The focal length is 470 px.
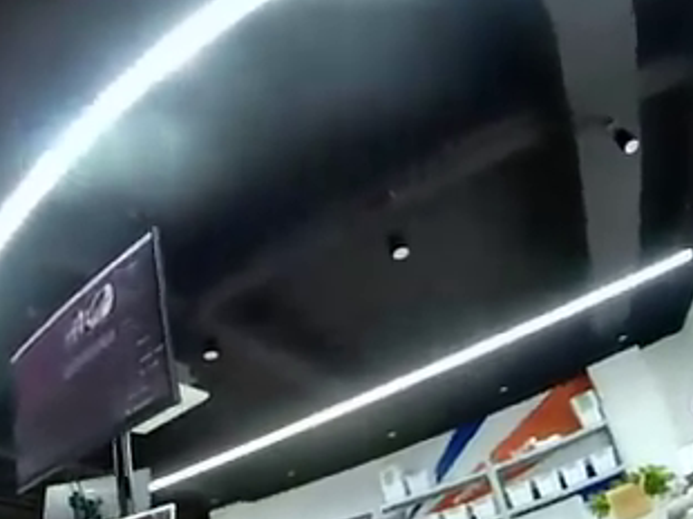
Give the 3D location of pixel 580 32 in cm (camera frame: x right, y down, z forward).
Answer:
(116.2, -126.8, 206.7)

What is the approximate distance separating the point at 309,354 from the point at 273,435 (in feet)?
3.60

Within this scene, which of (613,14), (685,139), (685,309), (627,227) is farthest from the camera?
(685,309)

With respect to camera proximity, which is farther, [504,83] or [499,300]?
[499,300]

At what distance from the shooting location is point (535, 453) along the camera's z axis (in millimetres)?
4615

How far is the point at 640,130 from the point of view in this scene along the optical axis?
8.481 ft

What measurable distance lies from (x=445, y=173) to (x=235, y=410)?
272.9cm

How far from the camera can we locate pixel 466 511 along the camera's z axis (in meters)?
4.57

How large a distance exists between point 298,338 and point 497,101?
83.84 inches

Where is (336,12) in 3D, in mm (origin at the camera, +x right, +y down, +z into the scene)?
(-59, -1092, 1863)

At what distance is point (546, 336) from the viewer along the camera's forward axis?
4244 millimetres

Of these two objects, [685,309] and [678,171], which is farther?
[685,309]

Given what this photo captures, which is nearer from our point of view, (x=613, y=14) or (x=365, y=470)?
(x=613, y=14)

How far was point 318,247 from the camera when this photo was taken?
2842 mm

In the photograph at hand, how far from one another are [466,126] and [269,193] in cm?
109.9

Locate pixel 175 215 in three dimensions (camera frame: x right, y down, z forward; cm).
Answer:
(-90.9, -26.4, 242.1)

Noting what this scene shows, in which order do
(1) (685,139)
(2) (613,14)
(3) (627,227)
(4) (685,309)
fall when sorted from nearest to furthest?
(2) (613,14) < (1) (685,139) < (3) (627,227) < (4) (685,309)

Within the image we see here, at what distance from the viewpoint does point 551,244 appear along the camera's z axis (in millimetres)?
3242

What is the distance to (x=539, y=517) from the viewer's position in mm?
1393

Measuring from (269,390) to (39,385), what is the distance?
307.6cm

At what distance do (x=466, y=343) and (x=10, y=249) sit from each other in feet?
11.56

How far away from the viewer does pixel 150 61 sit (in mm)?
1499

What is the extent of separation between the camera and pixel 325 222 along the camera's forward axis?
8.934ft
